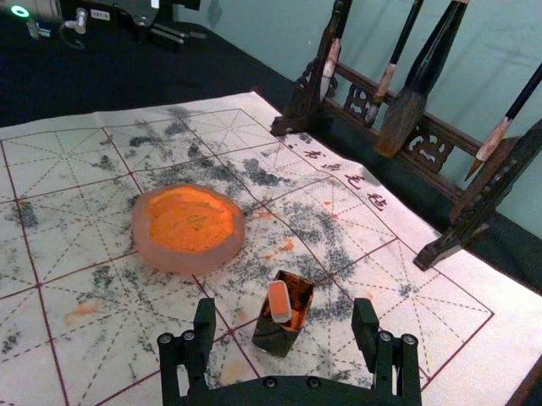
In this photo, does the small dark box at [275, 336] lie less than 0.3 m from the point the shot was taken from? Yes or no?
yes

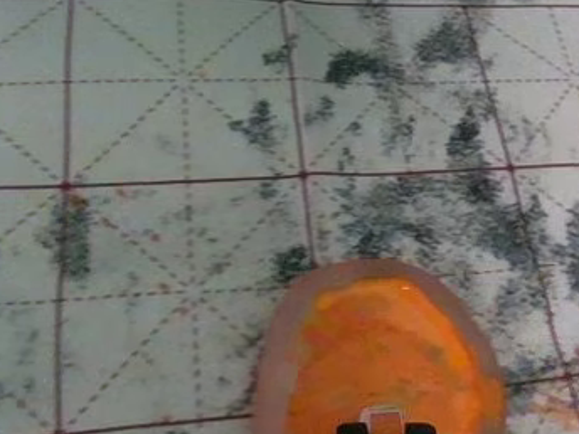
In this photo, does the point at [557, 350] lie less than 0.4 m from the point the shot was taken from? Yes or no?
yes

